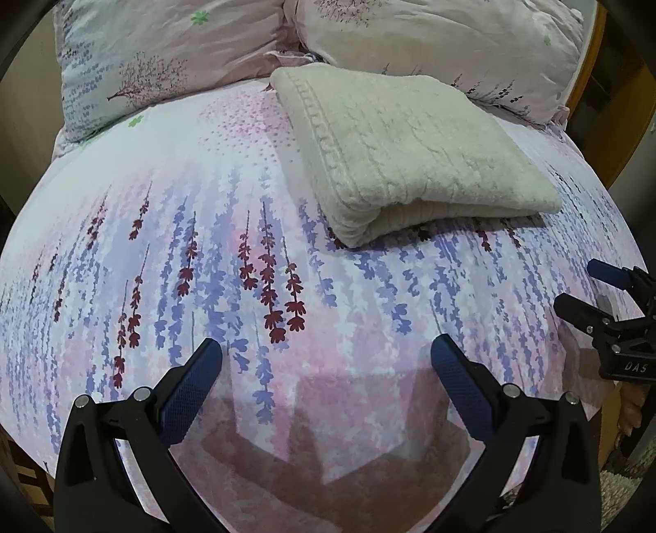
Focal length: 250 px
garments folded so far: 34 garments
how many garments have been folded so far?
34 garments
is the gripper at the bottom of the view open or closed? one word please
open
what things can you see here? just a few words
folded cream knit, two pillows, bed, robot grippers
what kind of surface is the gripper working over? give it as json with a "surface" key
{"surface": "bed"}
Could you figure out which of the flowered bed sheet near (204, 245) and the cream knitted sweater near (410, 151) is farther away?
The flowered bed sheet
